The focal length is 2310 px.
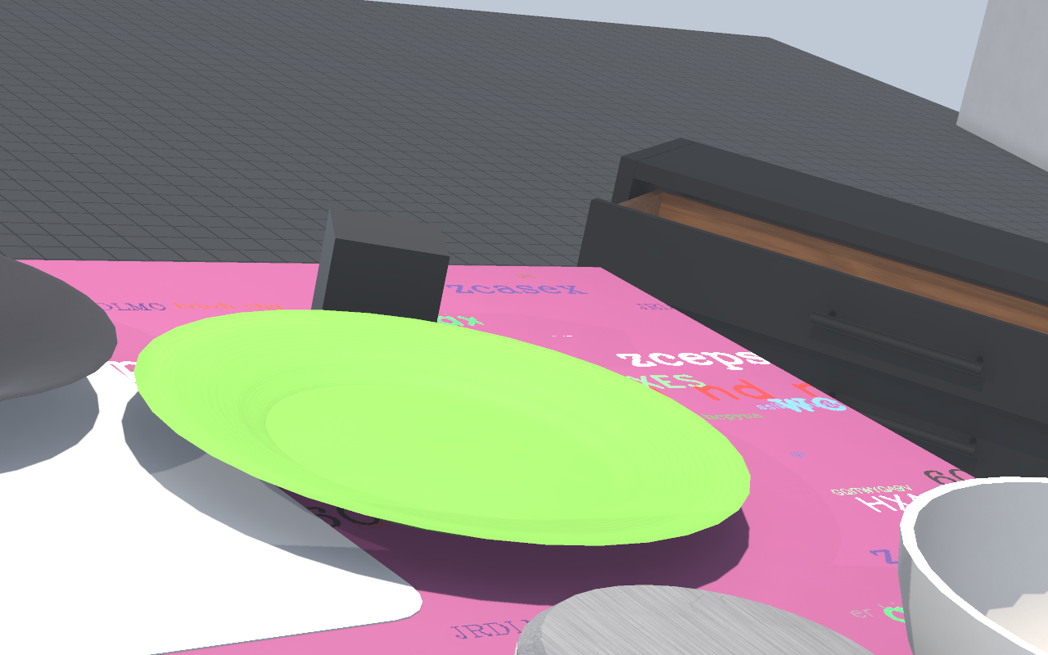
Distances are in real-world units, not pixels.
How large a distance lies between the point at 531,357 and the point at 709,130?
4.480 meters

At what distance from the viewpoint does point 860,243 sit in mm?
2177

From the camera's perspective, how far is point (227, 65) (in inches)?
187.24

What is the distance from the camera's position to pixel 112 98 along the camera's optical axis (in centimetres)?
426.4

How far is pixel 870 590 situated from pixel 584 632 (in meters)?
0.171

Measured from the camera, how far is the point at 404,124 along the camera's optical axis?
4.555m

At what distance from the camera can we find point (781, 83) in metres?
5.947

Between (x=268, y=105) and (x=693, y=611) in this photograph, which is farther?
(x=268, y=105)

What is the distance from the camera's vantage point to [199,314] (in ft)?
2.363

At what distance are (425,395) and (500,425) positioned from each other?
0.027 m

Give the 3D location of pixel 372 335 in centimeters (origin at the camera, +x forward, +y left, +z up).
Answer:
(69.5, 4.6, -0.2)

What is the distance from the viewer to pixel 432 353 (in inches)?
27.31

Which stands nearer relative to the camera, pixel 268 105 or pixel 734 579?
pixel 734 579

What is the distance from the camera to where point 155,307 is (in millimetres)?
718

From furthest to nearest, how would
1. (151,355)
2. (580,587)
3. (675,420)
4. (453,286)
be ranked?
1. (453,286)
2. (675,420)
3. (151,355)
4. (580,587)

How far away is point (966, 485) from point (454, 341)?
20.9cm

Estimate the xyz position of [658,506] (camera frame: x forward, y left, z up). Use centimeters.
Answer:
(60.5, -3.5, -4.7)
